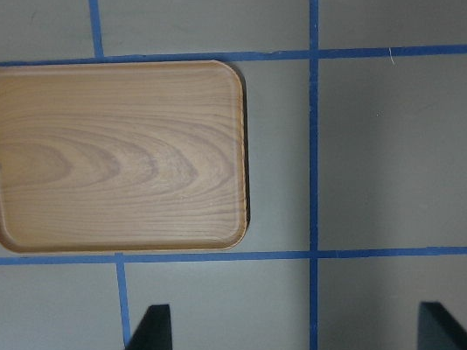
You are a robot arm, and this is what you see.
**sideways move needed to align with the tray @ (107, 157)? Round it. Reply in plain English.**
Just about 19 centimeters to the left.

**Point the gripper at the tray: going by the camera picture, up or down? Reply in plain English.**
It's up.

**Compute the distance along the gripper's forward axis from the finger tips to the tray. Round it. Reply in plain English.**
33 centimeters.

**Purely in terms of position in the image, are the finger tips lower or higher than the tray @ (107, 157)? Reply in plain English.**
The finger tips are lower in the image.

